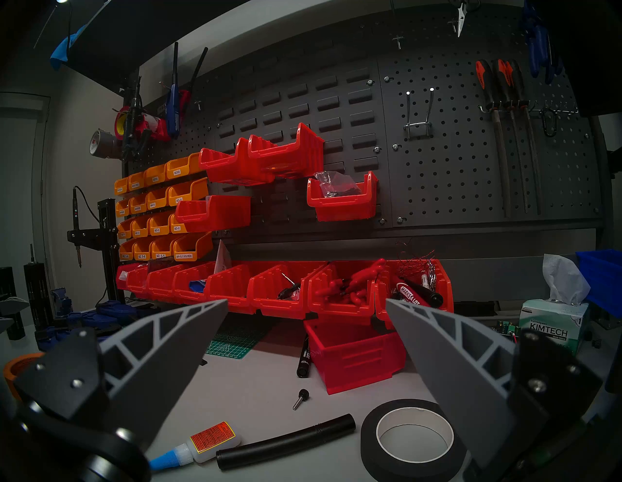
Please tell me the depth of the spot at pixel (509, 317) as seen from the camera. Measure in centimeters.
45.6 centimeters
Report the point-to-point distance between the spot at pixel (277, 224) and the spot at pixel (509, 317). Measure in centimeters.
58.4 centimeters
Along the viewing direction, how far away is the spot at pixel (277, 224), in centimeters?
59.5 centimeters
